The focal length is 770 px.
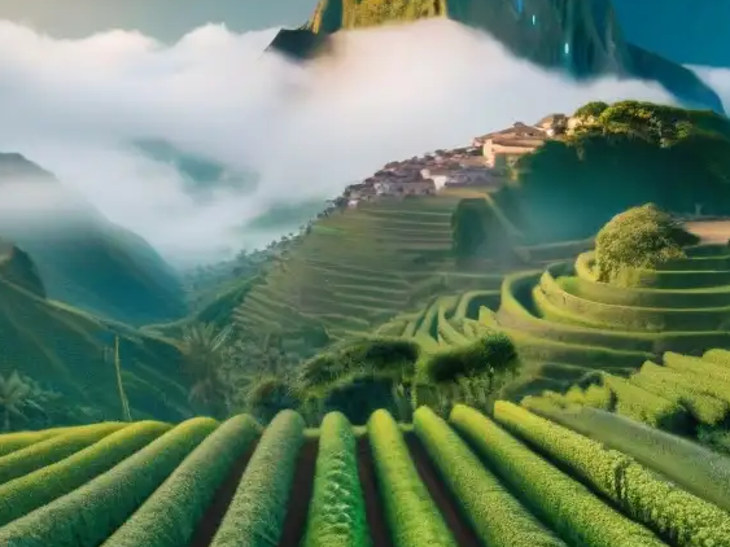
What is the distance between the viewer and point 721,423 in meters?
26.9

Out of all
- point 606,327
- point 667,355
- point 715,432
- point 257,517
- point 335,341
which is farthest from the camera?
point 335,341

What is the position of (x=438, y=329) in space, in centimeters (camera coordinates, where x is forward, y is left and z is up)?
(5465, -516, -407)

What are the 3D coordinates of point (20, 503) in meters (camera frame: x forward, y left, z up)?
(16.55, 7.67, -5.12)

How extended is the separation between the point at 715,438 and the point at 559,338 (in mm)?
18558

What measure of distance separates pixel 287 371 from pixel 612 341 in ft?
84.5

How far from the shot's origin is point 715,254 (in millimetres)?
46337

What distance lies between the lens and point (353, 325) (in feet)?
248

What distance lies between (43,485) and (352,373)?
2478cm

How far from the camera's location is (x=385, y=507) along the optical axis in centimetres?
1835

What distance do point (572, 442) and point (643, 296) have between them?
25.4 m

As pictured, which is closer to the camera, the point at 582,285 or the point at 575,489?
the point at 575,489

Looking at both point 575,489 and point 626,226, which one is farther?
point 626,226

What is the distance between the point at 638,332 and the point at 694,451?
22009mm

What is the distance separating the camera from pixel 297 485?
21003mm

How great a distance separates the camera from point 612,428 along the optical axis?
2339 cm

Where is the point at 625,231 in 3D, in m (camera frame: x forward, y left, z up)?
(46.67, -15.30, 2.37)

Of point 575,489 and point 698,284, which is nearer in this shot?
point 575,489

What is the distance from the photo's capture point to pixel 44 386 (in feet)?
243

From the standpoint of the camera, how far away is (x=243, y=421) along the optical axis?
28854 millimetres

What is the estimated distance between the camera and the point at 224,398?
61484 mm

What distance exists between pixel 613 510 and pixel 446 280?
6084cm

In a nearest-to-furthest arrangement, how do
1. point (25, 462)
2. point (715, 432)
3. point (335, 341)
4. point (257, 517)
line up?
point (257, 517) → point (25, 462) → point (715, 432) → point (335, 341)
